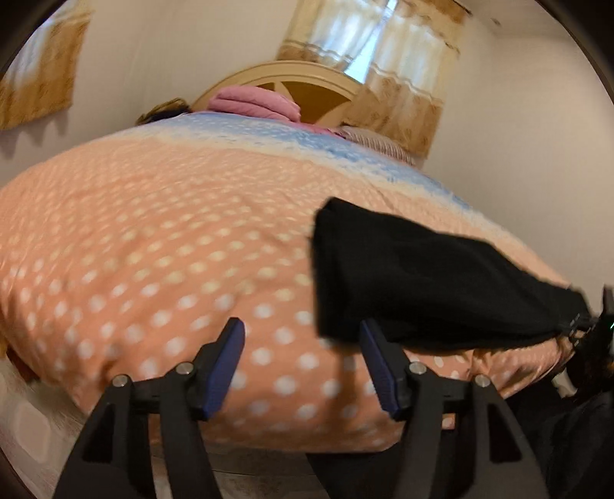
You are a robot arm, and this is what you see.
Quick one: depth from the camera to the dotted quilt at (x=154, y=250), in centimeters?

~14.2 cm

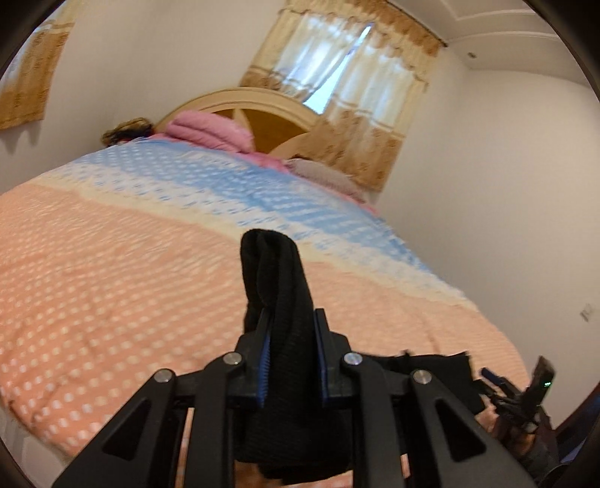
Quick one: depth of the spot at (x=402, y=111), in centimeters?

~160.2 cm

